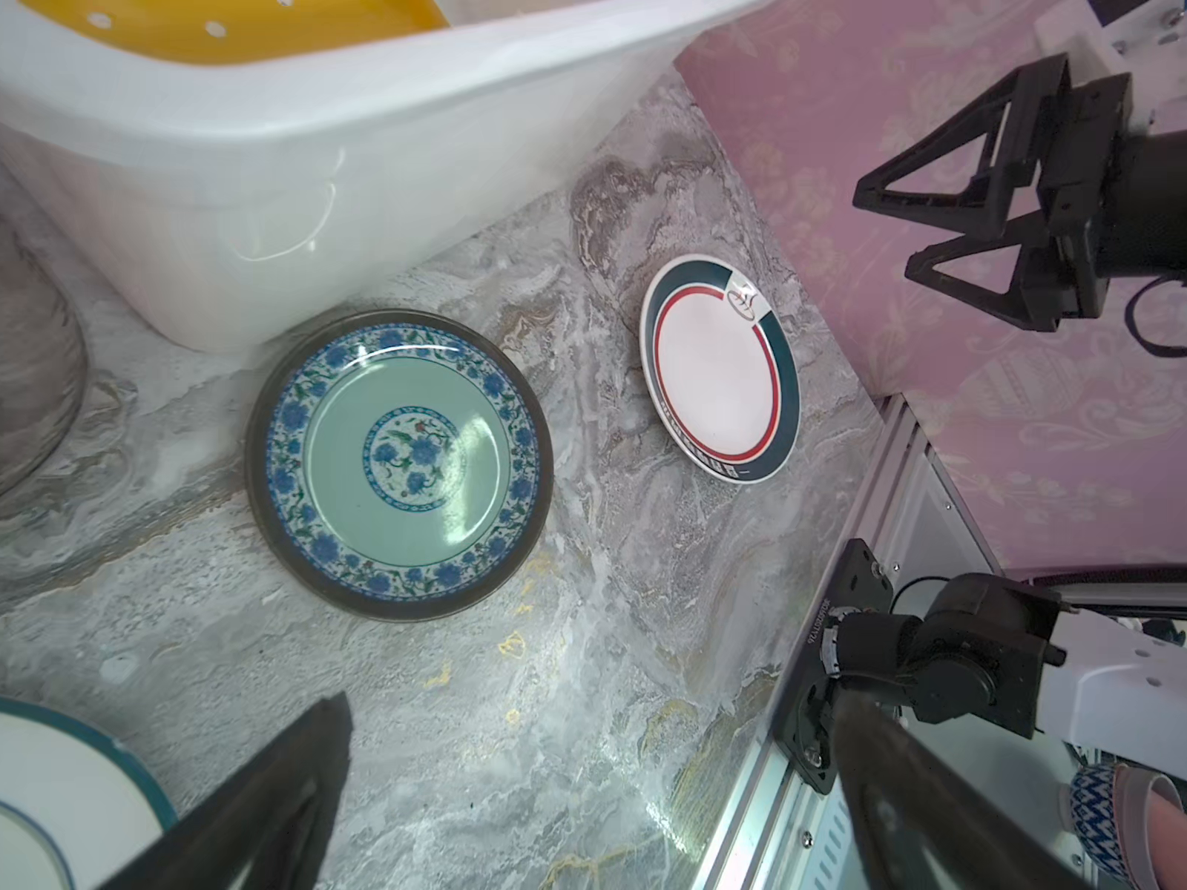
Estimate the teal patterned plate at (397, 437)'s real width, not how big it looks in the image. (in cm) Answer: about 15.1 cm
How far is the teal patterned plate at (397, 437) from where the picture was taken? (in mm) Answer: about 267 mm
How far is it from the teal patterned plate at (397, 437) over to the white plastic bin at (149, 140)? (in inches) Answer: about 7.4 in
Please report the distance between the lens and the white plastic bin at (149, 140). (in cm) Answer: about 8.7 cm
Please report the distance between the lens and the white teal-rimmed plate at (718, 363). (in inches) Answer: about 16.8 in
